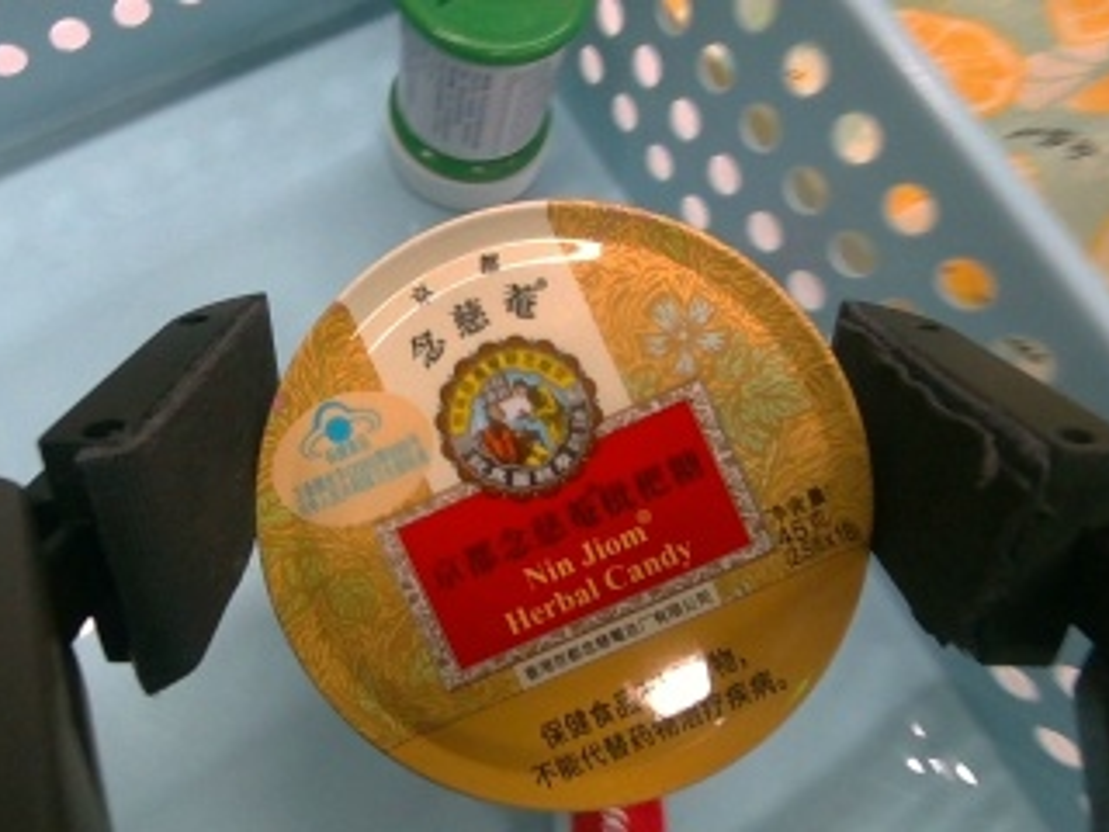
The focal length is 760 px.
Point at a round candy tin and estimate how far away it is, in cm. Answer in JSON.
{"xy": [566, 476], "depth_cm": 7.6}
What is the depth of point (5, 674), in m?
0.047
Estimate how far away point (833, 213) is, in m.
0.137
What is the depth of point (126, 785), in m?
0.152
